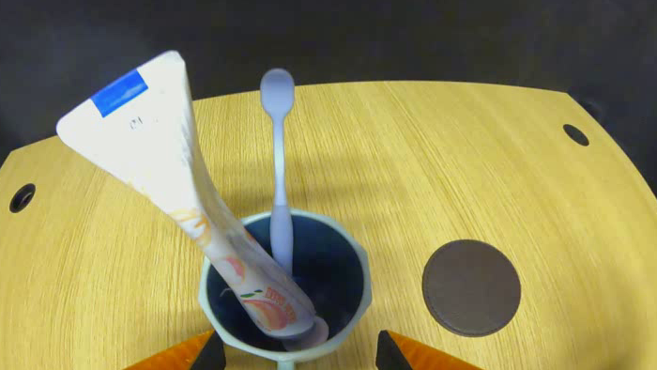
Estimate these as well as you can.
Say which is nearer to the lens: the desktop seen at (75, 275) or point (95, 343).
Point (95, 343)

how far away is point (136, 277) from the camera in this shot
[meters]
Around 0.229 m

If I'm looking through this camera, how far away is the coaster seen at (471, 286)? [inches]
Around 9.1 in

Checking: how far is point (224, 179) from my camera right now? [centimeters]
Around 32.2 cm

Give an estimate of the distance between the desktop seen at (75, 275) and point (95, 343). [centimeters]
Around 9.1 cm

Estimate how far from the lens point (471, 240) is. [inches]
Around 10.5 in

